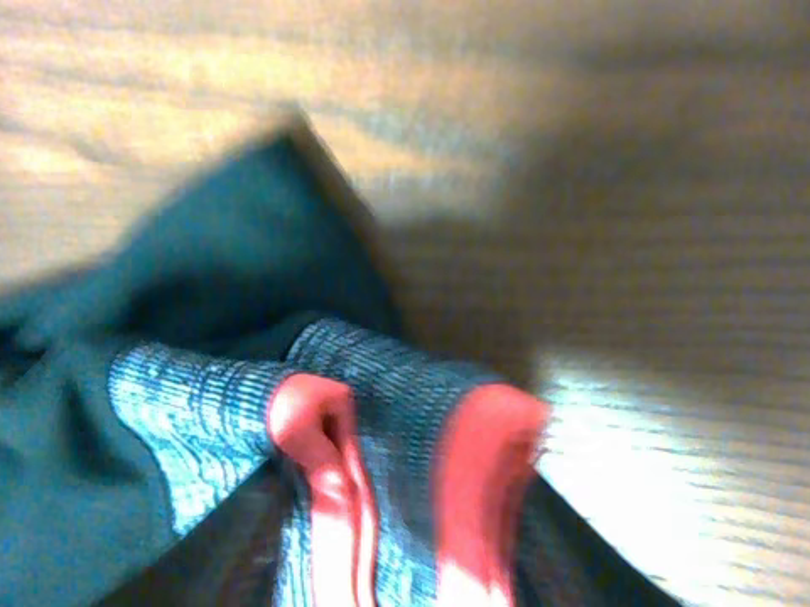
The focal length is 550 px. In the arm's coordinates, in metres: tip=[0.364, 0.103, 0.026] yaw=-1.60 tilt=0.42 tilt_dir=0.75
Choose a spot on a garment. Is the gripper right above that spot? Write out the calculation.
Garment: at (85, 478)
Where the gripper would land: (395, 502)
Offset right in the picture ≈ -0.093 m
Offset up in the picture ≈ -0.020 m (measured in the arm's xy plane; from this camera angle, the point appears above the landing spot)
Picture right, in the arm's axes = (cos(yaw), sin(yaw)) = (cos(-1.60), sin(-1.60)) = (-0.029, -1.000)
Picture up, in the arm's axes = (-sin(yaw), cos(yaw)) = (1.000, -0.029)
Move = offset right * picture right + offset up * picture up = -0.093 * (-0.029, -1.000) + (-0.020) * (1.000, -0.029) = (-0.017, 0.094) m
Target = tip + move = (0.364, 0.103) + (-0.017, 0.094) = (0.347, 0.197) m
Distance to move = sqrt((-0.017)^2 + 0.094^2) = 0.096 m
Lined up (within 0.02 m)? 0.096 >= 0.02, so no
